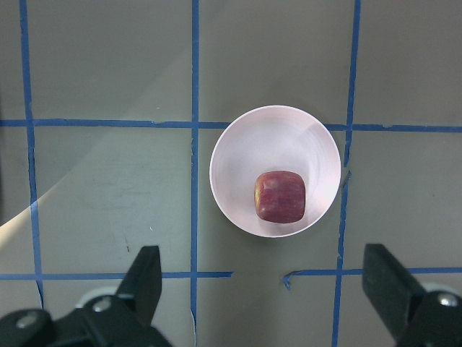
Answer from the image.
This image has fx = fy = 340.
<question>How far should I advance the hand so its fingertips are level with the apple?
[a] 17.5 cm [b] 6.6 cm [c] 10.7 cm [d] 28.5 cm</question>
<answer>[d] 28.5 cm</answer>
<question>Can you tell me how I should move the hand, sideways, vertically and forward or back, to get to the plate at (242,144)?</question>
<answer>Left: 1.2 cm / up: 0.8 cm / forward: 35.5 cm.</answer>
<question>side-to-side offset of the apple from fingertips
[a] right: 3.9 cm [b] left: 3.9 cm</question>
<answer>[a] right: 3.9 cm</answer>
